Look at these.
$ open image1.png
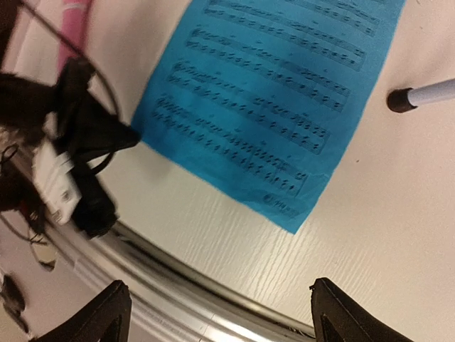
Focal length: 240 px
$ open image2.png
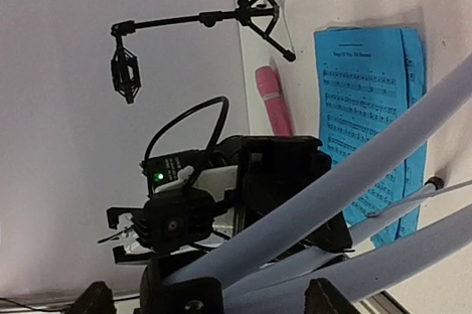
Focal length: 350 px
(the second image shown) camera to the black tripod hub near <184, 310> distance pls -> About 10.1 cm.
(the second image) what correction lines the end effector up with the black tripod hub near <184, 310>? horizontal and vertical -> 0.8 cm to the left and 1.0 cm down.
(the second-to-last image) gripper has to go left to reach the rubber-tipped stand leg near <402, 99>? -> nope
